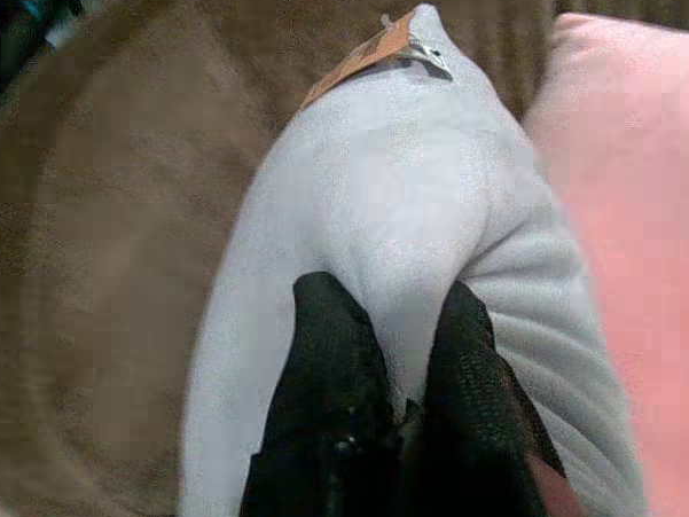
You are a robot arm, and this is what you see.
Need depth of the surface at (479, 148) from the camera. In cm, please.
9.6 cm.
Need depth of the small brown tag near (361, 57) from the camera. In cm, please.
16.7 cm.
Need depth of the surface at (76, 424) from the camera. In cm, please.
34.2 cm.
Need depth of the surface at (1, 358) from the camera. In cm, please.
31.3 cm.
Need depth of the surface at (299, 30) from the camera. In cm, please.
36.3 cm.
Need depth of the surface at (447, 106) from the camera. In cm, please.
11.9 cm.
